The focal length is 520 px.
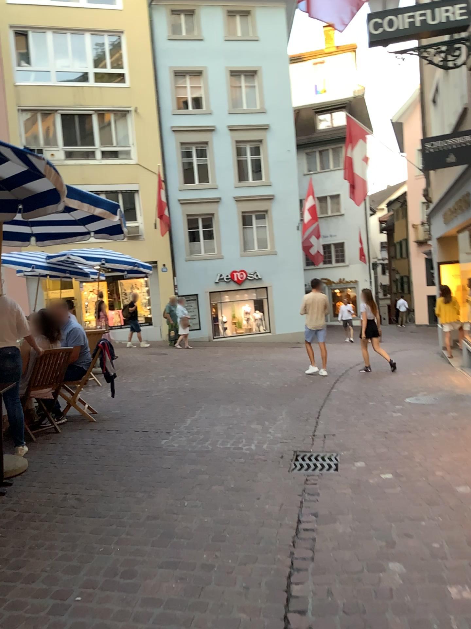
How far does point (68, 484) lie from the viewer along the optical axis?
3758 millimetres

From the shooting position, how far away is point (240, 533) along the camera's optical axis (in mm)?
2943

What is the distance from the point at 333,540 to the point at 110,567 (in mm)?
1163

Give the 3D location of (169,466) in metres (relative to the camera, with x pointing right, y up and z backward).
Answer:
(-0.51, -1.24, -4.08)

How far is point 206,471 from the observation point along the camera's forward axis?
3959mm

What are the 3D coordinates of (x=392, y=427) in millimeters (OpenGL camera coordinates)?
(1458, -1104, -4828)

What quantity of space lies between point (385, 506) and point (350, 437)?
1523mm

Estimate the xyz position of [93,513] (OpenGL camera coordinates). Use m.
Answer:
(-0.87, -1.27, -3.24)

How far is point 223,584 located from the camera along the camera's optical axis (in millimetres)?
2447

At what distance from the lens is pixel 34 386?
490 cm

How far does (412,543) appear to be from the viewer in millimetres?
2691

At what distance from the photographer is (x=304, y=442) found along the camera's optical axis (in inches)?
184

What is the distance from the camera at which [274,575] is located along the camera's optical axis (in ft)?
8.24

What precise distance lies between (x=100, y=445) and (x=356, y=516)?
2.54 meters

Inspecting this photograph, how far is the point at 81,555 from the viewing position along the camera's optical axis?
2736mm
